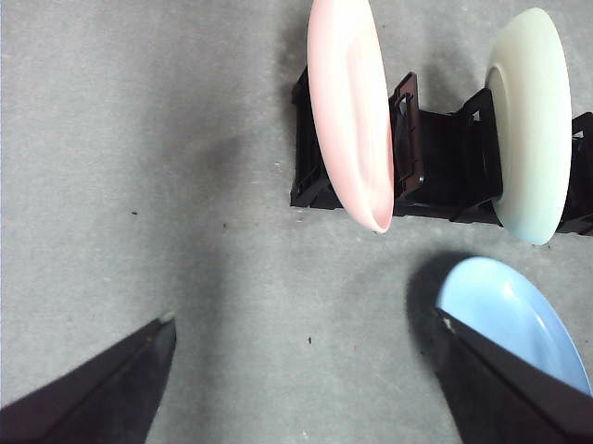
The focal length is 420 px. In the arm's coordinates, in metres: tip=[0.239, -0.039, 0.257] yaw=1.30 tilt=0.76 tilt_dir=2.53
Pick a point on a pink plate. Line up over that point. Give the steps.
Pink plate: pixel (340, 138)
Where the gripper would land: (216, 357)
Offset right in the picture ≈ 0.052 m
Offset up in the picture ≈ 0.123 m
Picture right, in the arm's axes = (cos(yaw), sin(yaw)) = (cos(1.30), sin(1.30)) = (0.267, 0.964)
Picture up, in the arm's axes = (-sin(yaw), cos(yaw)) = (-0.964, 0.267)
Move = offset right × picture right + offset up × picture up = 0.052 × (0.267, 0.964) + 0.123 × (-0.964, 0.267) = (-0.105, 0.083) m
Goal = tip + move = (0.239, -0.039) + (-0.105, 0.083) = (0.134, 0.044) m
Distance to move = √((-0.105)² + 0.083²) = 0.134 m
Lined up already (within 0.02 m)? 0.134 ≥ 0.02, so no
